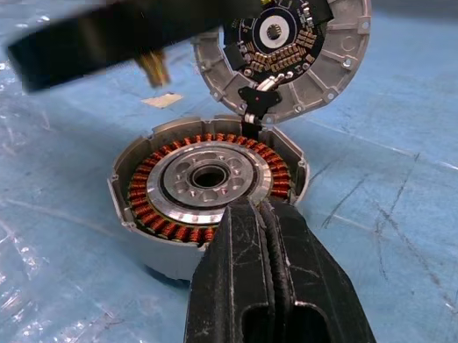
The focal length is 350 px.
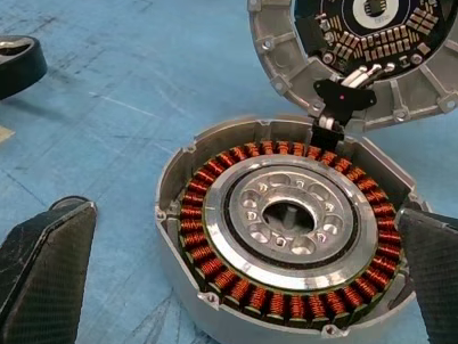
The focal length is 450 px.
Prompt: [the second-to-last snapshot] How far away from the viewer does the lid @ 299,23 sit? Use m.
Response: Roughly 0.175 m from the viewpoint.

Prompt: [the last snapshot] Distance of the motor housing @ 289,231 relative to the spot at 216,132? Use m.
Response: approx 0.049 m

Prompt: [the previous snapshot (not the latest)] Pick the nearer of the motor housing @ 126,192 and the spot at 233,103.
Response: The motor housing @ 126,192, by the look of it.

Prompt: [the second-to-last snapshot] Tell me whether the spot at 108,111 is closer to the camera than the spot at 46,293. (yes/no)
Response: no

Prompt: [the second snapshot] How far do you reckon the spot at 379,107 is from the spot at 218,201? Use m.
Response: Looks like 0.074 m.

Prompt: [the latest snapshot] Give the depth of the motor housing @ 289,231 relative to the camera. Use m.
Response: The depth is 0.155 m.

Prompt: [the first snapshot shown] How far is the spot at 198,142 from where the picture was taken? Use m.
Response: Maybe 0.191 m.

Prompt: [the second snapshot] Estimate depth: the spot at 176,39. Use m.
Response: The spot at 176,39 sits about 0.289 m away.

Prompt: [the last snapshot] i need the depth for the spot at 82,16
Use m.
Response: 0.306 m from the camera.

